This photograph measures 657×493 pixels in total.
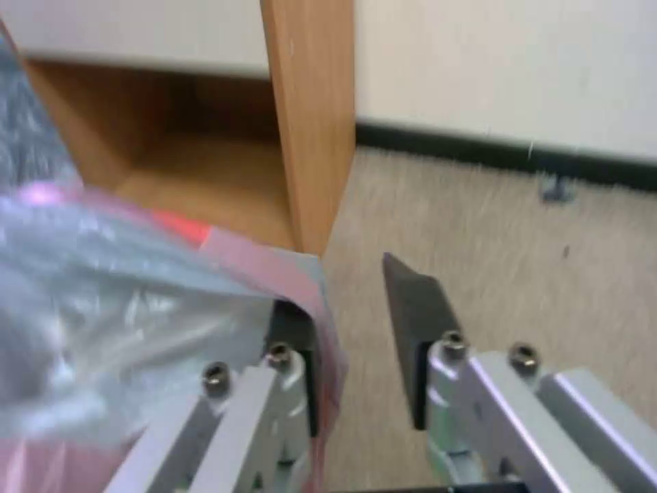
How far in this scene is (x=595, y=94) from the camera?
1.950 feet

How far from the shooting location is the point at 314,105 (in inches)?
18.50

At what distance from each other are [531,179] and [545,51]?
0.203 meters

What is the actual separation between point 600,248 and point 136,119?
889mm

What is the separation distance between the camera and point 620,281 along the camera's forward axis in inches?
21.98

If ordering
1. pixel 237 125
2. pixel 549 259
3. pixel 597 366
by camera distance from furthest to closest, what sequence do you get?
pixel 237 125 > pixel 549 259 > pixel 597 366

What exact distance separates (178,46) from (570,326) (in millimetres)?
629

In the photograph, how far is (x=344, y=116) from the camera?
643mm

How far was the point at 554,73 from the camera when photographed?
594 mm

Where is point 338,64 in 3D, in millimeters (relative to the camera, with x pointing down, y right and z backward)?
(-232, 14, -562)

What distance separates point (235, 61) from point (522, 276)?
522 millimetres

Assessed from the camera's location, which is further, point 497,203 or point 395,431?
point 497,203

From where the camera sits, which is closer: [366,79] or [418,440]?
[418,440]

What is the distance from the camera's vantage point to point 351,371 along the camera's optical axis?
49.6 cm

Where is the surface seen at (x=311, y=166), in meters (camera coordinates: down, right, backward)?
(-0.090, -0.027, -0.492)

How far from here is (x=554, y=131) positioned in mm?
653

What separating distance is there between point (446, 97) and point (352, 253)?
1.020 ft

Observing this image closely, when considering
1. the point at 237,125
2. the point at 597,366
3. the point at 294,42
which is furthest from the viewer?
the point at 237,125

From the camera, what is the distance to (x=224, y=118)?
2.436 ft

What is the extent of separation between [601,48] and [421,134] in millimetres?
319

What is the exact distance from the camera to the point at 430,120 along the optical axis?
711mm

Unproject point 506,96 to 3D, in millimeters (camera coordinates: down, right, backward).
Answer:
(-219, 341, -638)
